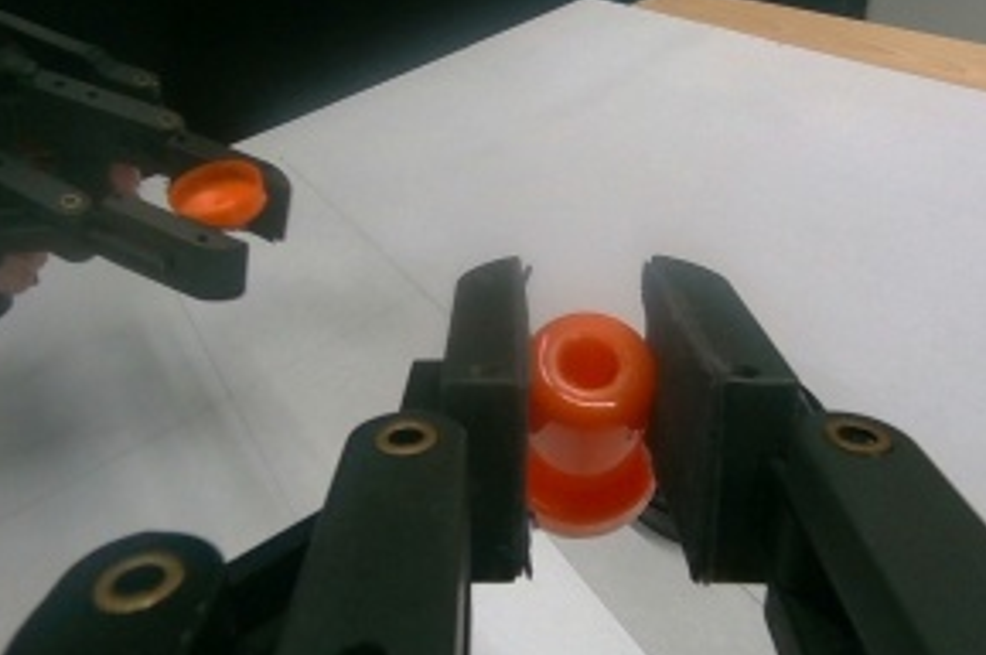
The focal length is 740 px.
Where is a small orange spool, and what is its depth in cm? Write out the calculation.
Position in the image: (595, 373)
Edge pixels: (591, 315), (591, 533)
Apparent size = 533 - 315 = 218 px
True size: about 2.9 cm
Distance from the camera = focal length * true size / apparent size = 740 * 2.9 / 218 = 9.8 cm
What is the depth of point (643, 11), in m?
0.56
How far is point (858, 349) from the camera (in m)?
0.26
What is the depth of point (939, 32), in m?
1.50
